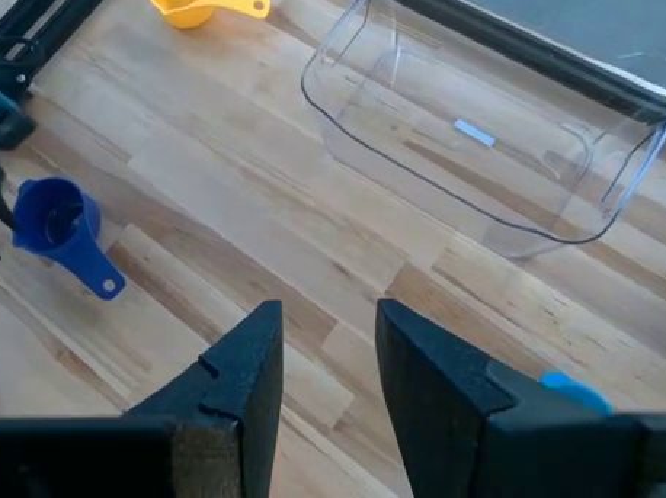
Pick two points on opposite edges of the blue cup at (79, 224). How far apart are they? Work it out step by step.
Actual span ≈ 6.6 cm
Edge pixels: (57, 261), (94, 202)
Span in the image = √((94 − 57)² + (261 − 202)²) = 70 px
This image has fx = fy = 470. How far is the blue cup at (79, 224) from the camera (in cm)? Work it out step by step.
Distance = focal length × actual span ÷ span in the image = 470 × 6.6 ÷ 70 = 44.3 cm
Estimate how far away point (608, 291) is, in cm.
40.6
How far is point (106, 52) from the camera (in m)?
0.545
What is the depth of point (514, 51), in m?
0.473
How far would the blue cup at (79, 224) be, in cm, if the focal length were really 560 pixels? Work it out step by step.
Distance = focal length × actual span ÷ span in the image = 560 × 6.6 ÷ 70 = 52.8 cm
